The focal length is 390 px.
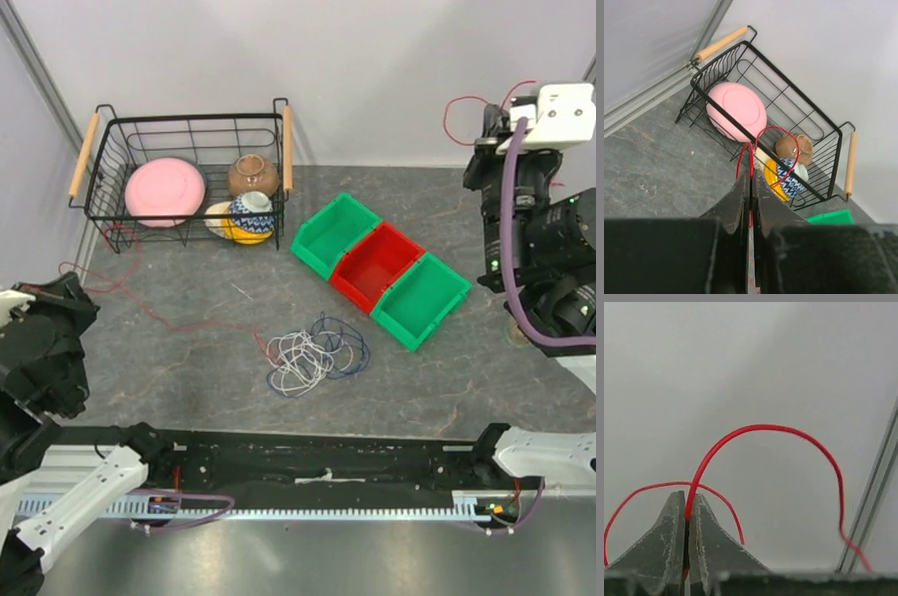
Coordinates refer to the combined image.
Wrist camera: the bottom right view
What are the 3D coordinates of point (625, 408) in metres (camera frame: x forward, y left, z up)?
(0.655, 0.219, 0.071)

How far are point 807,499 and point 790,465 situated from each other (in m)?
0.10

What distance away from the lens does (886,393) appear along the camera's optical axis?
0.73 meters

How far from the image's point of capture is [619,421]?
0.67 metres

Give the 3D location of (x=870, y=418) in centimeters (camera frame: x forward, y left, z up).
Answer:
(74.6, -21.5, 5.5)

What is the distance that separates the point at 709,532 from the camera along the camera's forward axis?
0.10 m

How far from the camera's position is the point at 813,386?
0.69 metres

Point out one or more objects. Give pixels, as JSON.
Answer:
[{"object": "red cable", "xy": [774, 427]}]

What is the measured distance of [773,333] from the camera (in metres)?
0.64

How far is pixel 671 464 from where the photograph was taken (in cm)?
72.7

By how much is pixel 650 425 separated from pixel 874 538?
1.648 ft

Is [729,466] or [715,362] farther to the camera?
[729,466]

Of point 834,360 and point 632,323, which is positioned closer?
point 632,323

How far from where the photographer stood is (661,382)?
0.64 metres

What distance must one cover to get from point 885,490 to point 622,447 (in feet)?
1.67

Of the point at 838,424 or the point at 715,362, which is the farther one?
the point at 838,424

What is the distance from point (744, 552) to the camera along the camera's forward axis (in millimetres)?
88

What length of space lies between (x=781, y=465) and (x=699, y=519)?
664 millimetres
